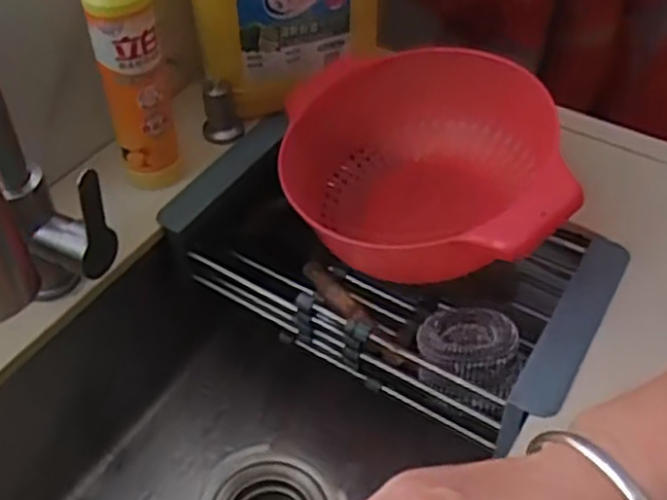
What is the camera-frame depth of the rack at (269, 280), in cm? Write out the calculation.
Opposite edges: (190, 181), (582, 364)
True size across the line of sight ≈ 40.4 cm
Apparent size = sqrt((582 - 190)^2 + (364 - 181)^2) = 433 px
Focal length ≈ 750 px
Distance from the camera = focal length * true size / apparent size = 750 * 40.4 / 433 = 70.0 cm
